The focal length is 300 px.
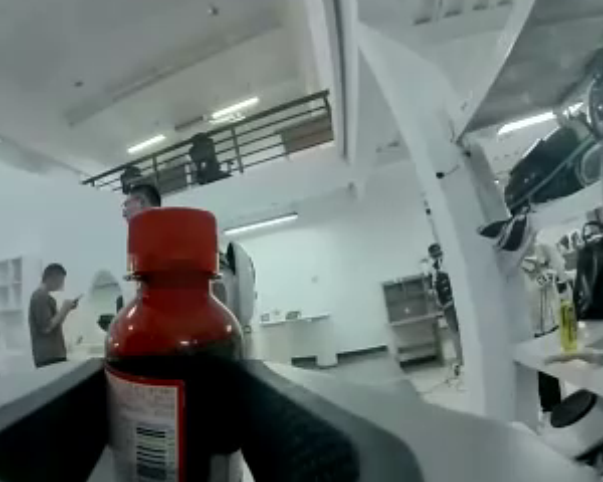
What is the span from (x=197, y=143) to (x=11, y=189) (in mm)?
3094

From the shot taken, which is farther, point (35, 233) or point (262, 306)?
point (262, 306)

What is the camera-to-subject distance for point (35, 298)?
1756 mm

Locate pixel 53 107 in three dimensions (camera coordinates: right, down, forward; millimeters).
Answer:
(-5140, -2989, 4688)

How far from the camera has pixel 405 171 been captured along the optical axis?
18.132ft

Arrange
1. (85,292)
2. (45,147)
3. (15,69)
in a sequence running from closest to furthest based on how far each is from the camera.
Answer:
(85,292)
(15,69)
(45,147)

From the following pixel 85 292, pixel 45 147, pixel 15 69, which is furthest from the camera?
pixel 45 147

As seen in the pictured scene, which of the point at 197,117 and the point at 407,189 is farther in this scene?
the point at 197,117

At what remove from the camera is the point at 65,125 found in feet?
17.658

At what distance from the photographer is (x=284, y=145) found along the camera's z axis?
455.6 centimetres

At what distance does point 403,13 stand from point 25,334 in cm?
446.5

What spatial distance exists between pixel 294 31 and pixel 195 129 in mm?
3478

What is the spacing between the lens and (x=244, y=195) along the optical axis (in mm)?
4394

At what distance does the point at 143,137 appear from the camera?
23.198ft

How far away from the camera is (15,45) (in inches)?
117.46

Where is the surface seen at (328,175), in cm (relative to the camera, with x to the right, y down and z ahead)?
(39.1, -88.8, 432.8)

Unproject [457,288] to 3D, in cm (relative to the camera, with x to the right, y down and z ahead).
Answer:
(69.6, 20.7, 140.7)

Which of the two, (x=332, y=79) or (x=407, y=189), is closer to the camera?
(x=332, y=79)

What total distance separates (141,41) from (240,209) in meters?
3.727

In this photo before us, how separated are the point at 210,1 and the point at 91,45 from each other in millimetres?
2313

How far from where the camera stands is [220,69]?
593.3cm

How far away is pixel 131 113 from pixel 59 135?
201.9 centimetres

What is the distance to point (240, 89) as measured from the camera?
6789mm
